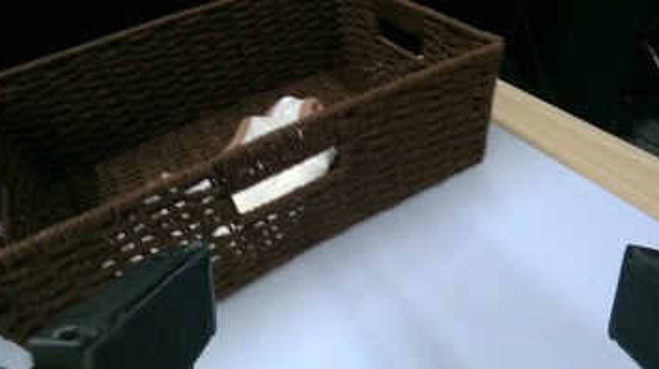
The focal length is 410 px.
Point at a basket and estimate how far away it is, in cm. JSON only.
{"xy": [109, 118], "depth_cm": 42.4}
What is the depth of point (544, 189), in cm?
36.0
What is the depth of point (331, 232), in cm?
34.0
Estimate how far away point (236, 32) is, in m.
0.44
